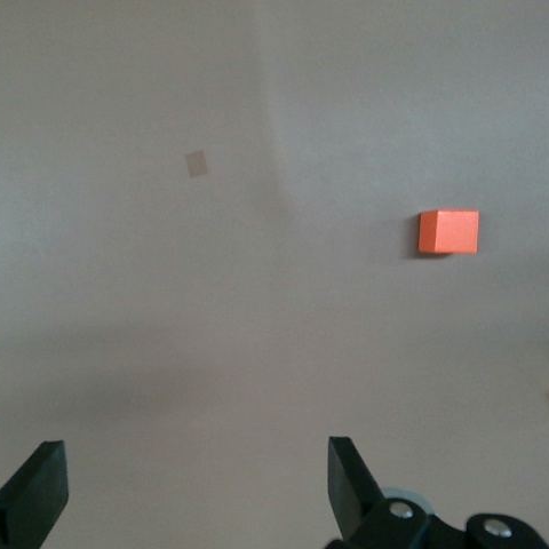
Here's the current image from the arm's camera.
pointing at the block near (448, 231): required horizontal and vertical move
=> right by 26.4 centimeters; up by 8.7 centimeters
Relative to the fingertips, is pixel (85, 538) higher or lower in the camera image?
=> lower
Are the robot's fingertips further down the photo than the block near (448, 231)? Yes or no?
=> yes
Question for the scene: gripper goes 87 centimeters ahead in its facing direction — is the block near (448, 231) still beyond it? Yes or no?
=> no
